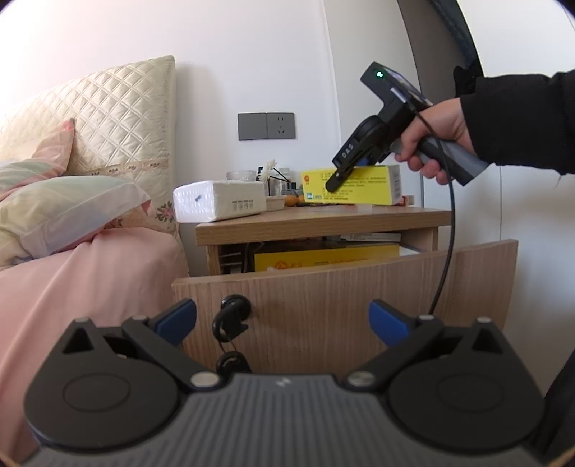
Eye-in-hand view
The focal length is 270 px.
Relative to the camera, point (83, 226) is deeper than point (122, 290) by 4.2 cm.
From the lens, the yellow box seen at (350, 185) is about 35.0 cm away.
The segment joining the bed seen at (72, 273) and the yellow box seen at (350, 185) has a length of 35.6 cm.
